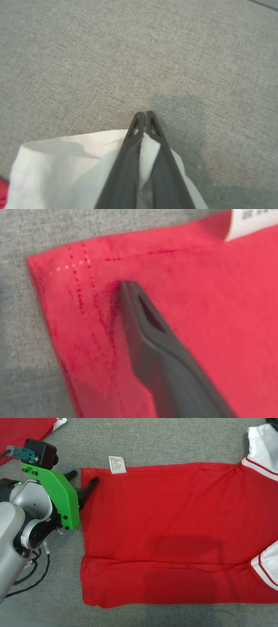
Between the red cloth near (246, 361) and the spot at pixel (51, 241), the one closer to the camera is the spot at pixel (51, 241).
The depth of the spot at pixel (149, 339) is 8 cm.
Measured from the camera, the farther of the spot at pixel (38, 336) and the spot at pixel (207, 332) is the spot at pixel (207, 332).
